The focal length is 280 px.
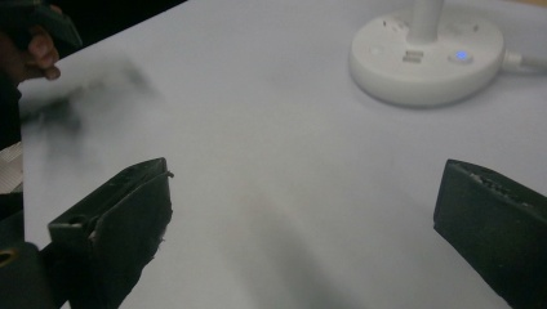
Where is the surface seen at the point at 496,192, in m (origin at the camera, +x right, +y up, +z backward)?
(0.055, -0.009, -0.068)

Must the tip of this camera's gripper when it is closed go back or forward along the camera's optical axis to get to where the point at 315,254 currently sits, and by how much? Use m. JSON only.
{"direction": "forward", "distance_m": 0.057}

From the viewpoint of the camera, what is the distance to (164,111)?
29.7 cm

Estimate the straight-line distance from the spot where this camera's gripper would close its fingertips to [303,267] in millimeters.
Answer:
80

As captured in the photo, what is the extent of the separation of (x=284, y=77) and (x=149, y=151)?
0.499 ft

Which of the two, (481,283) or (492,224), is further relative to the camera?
(481,283)

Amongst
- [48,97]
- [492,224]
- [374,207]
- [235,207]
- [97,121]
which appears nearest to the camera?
[492,224]

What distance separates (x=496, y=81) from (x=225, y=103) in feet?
0.78

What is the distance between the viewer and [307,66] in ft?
0.97

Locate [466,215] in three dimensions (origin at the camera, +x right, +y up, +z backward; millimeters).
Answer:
(54, -17, -77)

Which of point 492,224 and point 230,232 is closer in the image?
point 492,224

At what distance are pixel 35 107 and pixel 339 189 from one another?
399 mm

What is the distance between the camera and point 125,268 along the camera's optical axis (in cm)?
6.6

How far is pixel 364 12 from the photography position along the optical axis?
34.3 cm

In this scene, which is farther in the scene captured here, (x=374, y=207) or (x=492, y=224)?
(x=374, y=207)

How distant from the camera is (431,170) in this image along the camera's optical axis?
189mm

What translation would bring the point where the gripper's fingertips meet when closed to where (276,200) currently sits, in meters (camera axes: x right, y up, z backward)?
(-0.006, -0.024, -0.087)

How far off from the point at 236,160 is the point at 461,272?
0.17 metres

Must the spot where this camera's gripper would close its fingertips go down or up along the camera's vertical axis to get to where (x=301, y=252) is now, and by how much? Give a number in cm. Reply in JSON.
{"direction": "down", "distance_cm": 5.2}

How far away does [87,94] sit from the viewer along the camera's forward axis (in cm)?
35.3

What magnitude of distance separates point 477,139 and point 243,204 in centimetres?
17.3

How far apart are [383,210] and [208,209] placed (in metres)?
0.12

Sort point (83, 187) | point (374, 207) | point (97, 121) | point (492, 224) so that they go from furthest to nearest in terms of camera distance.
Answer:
point (97, 121)
point (83, 187)
point (374, 207)
point (492, 224)

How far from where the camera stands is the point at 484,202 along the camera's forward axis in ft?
0.23

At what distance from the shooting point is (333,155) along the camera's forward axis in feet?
0.70

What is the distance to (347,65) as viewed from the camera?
0.28 meters

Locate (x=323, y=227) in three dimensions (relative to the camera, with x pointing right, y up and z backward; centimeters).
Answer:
(3.3, -4.6, -17.9)
